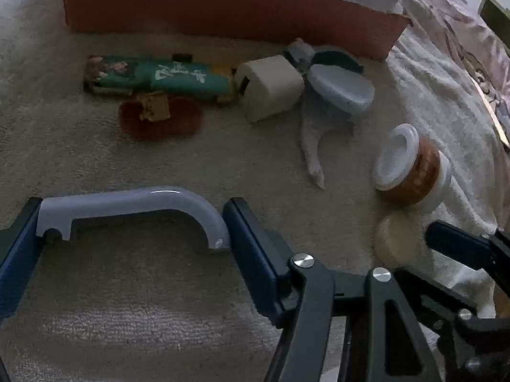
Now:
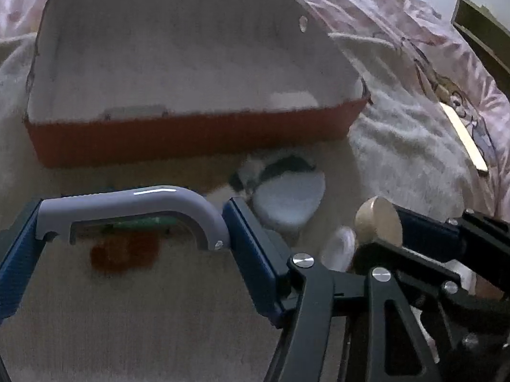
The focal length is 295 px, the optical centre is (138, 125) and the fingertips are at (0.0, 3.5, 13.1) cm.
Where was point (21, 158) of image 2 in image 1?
[44, 28]
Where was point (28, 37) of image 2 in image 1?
out of view
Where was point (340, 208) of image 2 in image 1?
[387, 123]
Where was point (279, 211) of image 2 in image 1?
[337, 88]
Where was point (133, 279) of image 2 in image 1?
[166, 157]
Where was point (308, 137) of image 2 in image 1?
[352, 47]
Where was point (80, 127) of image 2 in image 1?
out of view
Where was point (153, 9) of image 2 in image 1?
out of view
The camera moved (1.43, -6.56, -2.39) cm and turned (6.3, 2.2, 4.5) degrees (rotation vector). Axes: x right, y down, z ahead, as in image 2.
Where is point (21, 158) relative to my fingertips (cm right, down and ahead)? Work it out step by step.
In image 1: (44, 28)
Lens distortion: too large to triangulate
Estimated depth ≈ 20.7 cm
Right of the camera ≈ -8.8 cm
Down from the camera ≈ 2.5 cm
From the fingertips = (right, down, depth) - fingertips = (-8.8, 2.5, 20.7) - (0.0, 3.5, 13.1) = (-8.8, -1.0, 7.6) cm
Would the fingertips close on that exact spot? no
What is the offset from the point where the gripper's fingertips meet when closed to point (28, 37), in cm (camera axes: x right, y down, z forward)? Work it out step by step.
In image 1: out of view, so can't triangulate
Estimated depth ≈ 30.6 cm
Right of the camera ≈ -12.4 cm
Down from the camera ≈ -10.0 cm
From the fingertips = (right, down, depth) - fingertips = (-12.4, -10.0, 30.6) - (0.0, 3.5, 13.1) = (-12.4, -13.5, 17.5) cm
Would the fingertips close on that exact spot? no
